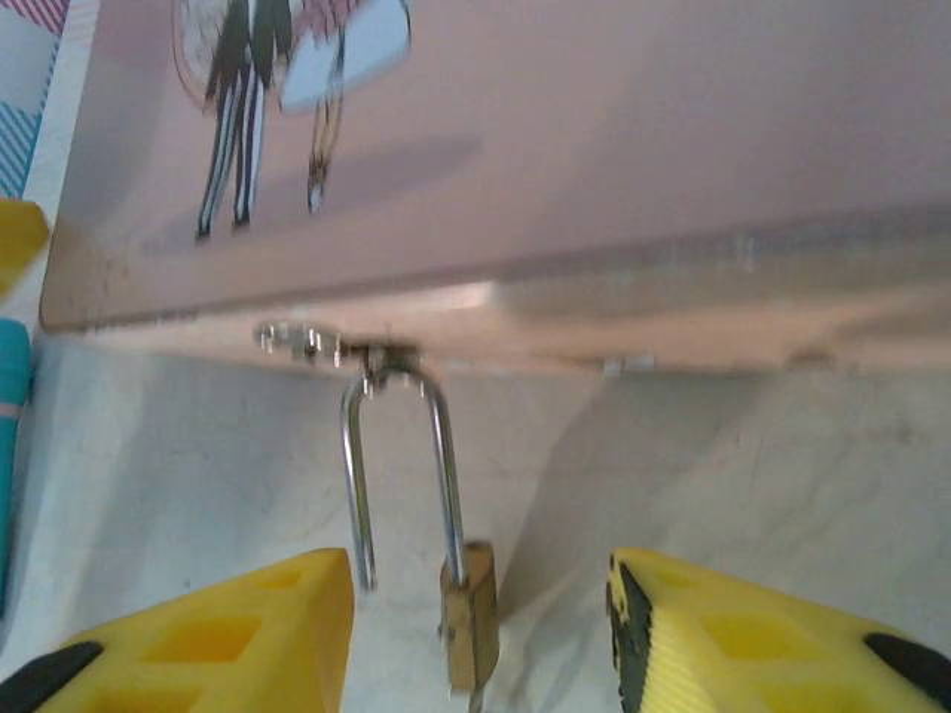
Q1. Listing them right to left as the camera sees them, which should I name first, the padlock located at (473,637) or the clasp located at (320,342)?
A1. the padlock

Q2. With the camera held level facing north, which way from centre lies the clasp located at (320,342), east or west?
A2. west

